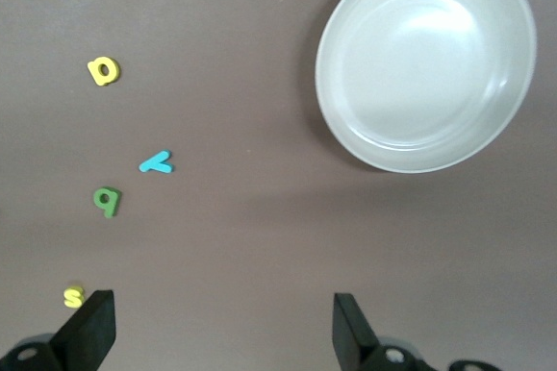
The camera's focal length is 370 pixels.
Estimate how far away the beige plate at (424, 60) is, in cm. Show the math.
Real span ≈ 19.8 cm
Edge pixels: (316, 61), (535, 61)
Span in the image = 535 − 316 = 219 px
Depth = focal length × real span ÷ span in the image = 370 × 19.8 ÷ 219 = 33.5 cm
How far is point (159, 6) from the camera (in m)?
0.348
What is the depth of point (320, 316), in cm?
44.2
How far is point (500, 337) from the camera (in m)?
0.445
